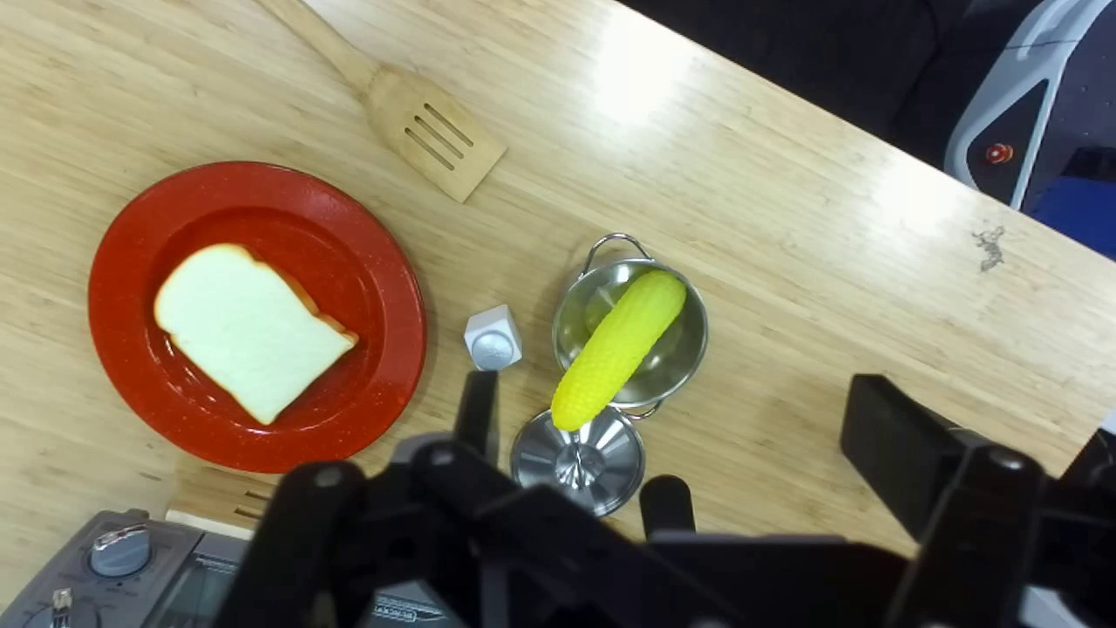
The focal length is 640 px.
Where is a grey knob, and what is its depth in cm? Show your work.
Pixel: (120, 551)
Opposite edges: (114, 530), (127, 575)
Size in pixels = √((127 − 114)² + (575 − 530)²) = 47 px
True size ≈ 3.2 cm
Distance from the camera = focal length × true size / size in pixels = 640 × 3.2 / 47 = 43.6 cm
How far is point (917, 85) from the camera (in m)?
1.223
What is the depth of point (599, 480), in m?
0.573
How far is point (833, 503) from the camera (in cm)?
60.7
